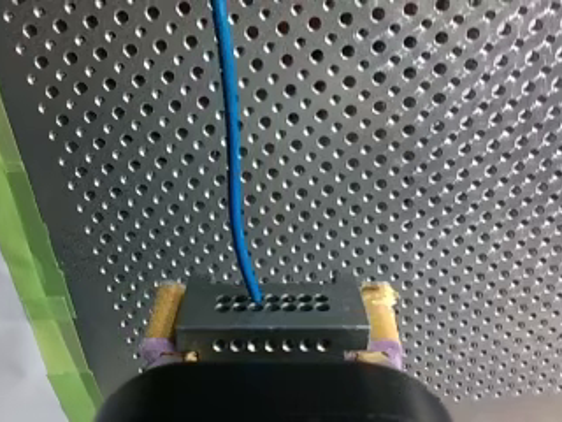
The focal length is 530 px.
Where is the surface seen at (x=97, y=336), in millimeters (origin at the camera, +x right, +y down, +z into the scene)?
(-166, 114, 474)

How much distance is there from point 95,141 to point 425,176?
0.24 metres

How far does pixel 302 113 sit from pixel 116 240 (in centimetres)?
18.0

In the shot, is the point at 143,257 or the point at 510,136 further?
the point at 143,257

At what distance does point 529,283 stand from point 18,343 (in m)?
0.46

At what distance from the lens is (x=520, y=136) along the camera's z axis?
0.39 m

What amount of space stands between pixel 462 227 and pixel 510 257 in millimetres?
55

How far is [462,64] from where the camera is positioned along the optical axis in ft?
1.17

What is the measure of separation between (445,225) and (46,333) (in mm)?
359

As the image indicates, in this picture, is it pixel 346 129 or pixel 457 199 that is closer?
pixel 346 129

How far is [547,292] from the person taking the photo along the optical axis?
461mm

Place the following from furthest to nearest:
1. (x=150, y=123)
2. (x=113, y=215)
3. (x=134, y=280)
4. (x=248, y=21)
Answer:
1. (x=134, y=280)
2. (x=113, y=215)
3. (x=150, y=123)
4. (x=248, y=21)

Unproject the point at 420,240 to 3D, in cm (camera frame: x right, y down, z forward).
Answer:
(11.2, 2.3, 42.9)

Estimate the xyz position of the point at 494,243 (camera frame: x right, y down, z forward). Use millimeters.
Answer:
(174, 27, 437)

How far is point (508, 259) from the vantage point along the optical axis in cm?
44.2

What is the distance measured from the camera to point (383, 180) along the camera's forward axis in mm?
401

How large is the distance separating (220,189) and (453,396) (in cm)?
32.2

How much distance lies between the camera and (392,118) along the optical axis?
37.9cm

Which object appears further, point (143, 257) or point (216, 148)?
point (143, 257)

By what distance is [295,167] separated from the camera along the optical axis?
0.40 meters

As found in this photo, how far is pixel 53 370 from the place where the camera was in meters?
0.49

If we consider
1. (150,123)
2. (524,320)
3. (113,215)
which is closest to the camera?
(150,123)

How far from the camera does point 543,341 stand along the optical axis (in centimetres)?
49.1
